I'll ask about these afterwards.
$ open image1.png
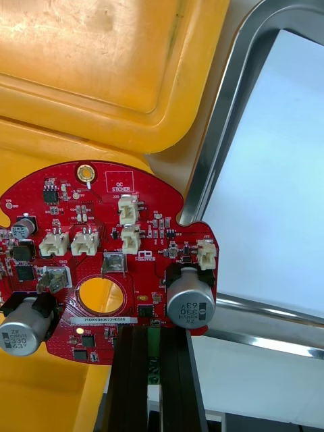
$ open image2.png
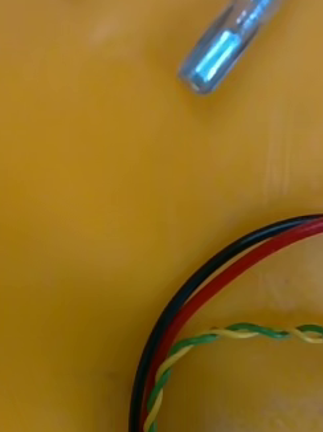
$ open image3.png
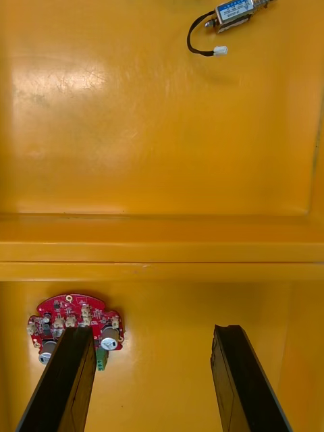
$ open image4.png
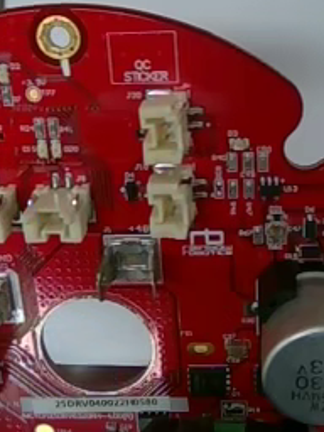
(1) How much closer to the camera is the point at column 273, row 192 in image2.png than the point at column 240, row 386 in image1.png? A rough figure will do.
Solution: 22 centimeters.
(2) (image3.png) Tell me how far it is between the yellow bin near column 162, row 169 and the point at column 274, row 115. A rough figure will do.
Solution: About 11 centimeters.
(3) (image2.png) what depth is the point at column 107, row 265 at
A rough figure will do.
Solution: About 8 centimeters.
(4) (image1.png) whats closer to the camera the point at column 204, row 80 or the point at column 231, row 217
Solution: The point at column 204, row 80.
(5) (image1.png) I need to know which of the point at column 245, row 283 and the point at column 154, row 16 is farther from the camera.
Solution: The point at column 245, row 283.
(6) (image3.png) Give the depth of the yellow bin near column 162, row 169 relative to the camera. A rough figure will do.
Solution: About 24 centimeters.
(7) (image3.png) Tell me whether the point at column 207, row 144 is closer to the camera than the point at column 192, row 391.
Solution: Yes.
